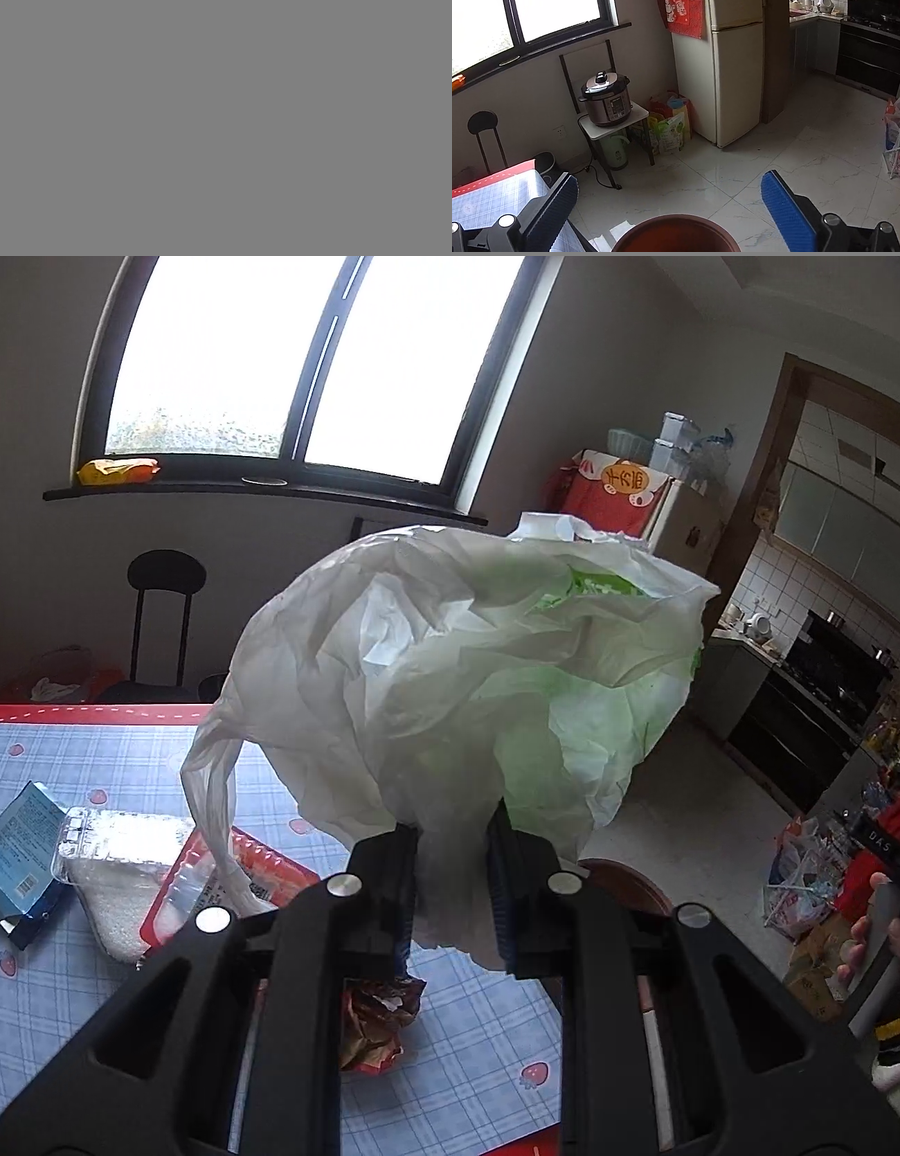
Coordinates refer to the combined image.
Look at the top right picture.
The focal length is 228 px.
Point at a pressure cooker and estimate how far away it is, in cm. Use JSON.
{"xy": [606, 99], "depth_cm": 119.4}
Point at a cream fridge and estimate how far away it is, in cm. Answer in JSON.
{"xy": [728, 40], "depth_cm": 127.0}
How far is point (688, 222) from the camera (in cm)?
43.4
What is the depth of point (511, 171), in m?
0.578
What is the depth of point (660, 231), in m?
0.441
